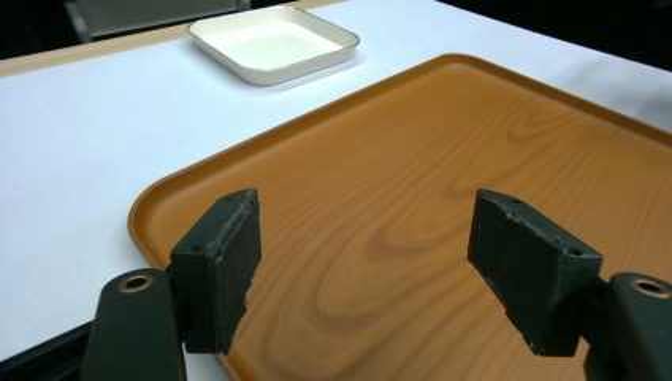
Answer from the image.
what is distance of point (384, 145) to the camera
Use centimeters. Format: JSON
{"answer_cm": 27.4}
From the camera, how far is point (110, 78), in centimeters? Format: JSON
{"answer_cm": 32.3}
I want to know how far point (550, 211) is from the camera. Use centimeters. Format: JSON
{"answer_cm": 23.4}
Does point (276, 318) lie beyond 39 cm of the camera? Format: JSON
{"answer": false}
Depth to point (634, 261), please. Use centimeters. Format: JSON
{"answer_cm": 21.0}
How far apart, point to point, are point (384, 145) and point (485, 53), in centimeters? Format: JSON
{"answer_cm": 26.8}
